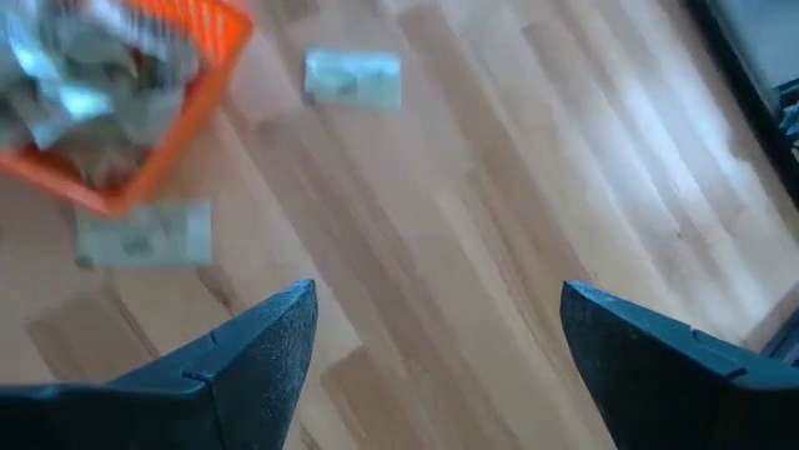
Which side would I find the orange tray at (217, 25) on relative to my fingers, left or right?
Left.
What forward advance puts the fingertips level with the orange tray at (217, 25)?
Approx. 13 cm.
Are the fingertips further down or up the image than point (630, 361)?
Up.
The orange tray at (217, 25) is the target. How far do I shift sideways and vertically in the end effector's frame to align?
Left 11 cm, then up 8 cm.
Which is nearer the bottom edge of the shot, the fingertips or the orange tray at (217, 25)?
The fingertips.
